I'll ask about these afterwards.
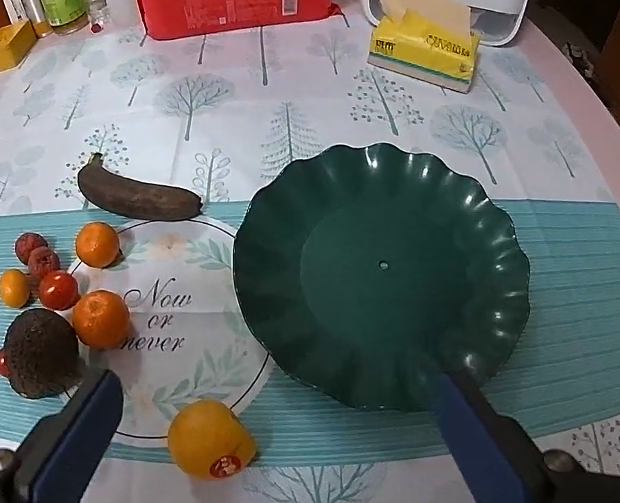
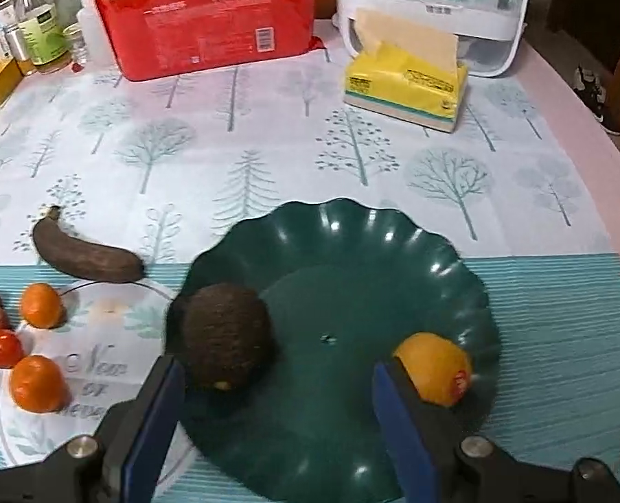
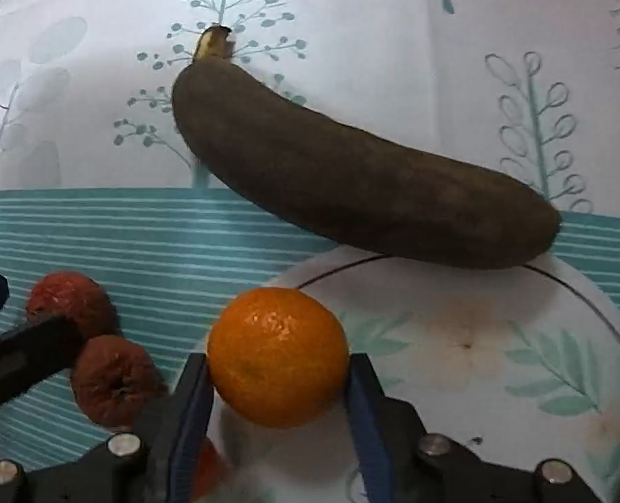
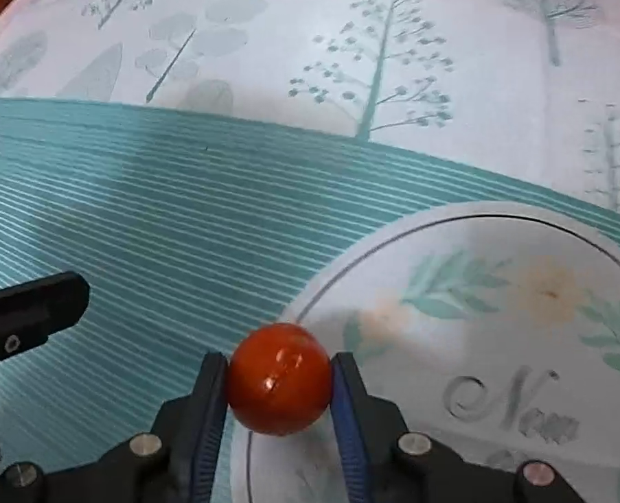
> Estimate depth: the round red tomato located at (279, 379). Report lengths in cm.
10.7
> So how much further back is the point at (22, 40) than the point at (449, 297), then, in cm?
13.4
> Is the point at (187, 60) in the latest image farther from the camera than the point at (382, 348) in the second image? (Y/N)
N.
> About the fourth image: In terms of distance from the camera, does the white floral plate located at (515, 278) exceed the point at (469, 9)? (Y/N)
N.
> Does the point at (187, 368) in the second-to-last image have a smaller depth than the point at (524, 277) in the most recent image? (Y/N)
Y.
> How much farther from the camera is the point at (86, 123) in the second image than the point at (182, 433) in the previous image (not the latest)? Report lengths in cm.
39.5
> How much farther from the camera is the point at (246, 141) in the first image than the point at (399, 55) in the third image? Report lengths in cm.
26.7
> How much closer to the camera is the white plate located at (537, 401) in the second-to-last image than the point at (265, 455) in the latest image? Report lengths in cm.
2.3
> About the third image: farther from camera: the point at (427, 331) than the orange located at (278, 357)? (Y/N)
Y.
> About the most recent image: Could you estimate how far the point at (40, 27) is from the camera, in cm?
29.0
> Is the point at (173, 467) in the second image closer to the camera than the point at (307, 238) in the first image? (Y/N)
Y.
